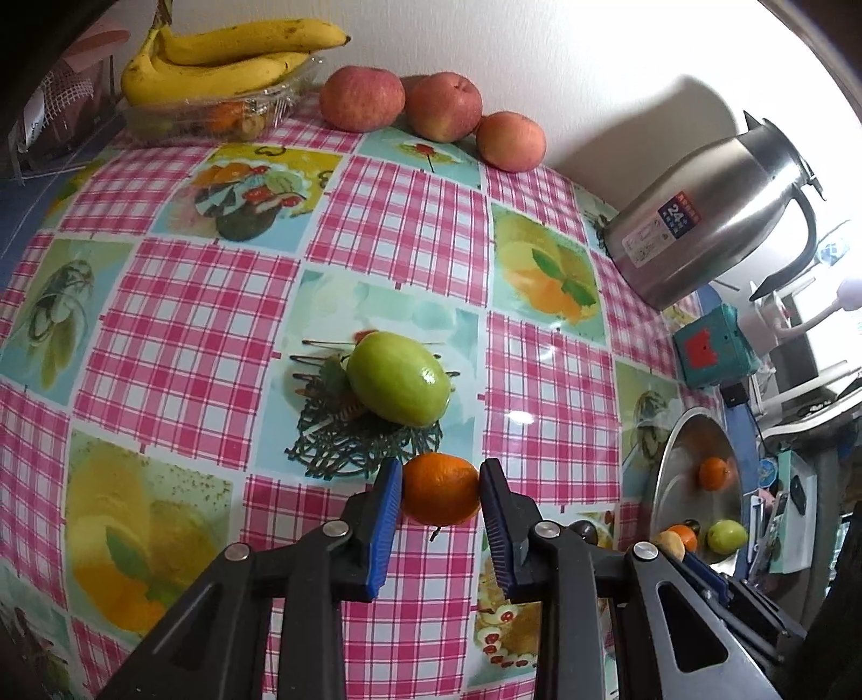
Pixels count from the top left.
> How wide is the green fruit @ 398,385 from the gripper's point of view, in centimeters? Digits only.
5.2
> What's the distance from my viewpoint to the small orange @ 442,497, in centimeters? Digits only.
11.3
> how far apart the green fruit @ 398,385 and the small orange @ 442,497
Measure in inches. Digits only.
2.1
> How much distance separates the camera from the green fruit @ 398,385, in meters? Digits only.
0.145
